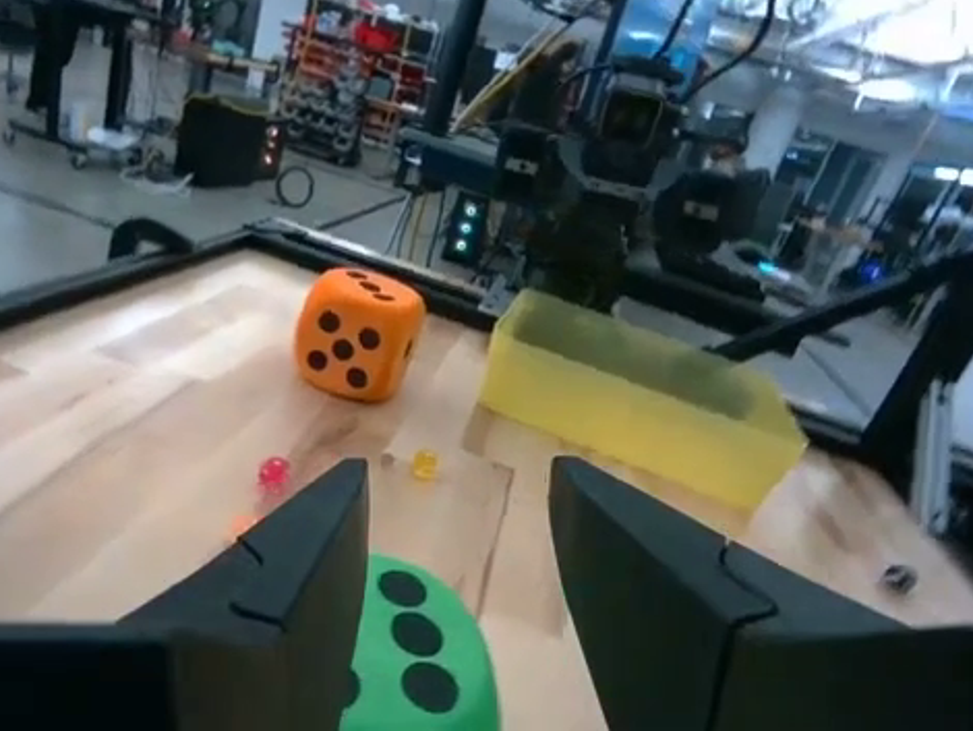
I can touch the green die at pixel x=423, y=671 with my fingertips by moving five millimetres left, ninety-three millimetres down and fifty-three millimetres forward.
The forward offset of the yellow tray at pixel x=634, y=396 from the gripper's fingertips along the gripper's pointing direction is three hundred eighty-six millimetres.
The distance between the lens and the orange die at pixel x=363, y=313 is four hundred ninety millimetres.
To bring the tool in line with the orange die at pixel x=363, y=313, nudge it left.
Centering the tool tip on the yellow tray calls for a sideways translation of one hundred sixty-eight millimetres right.
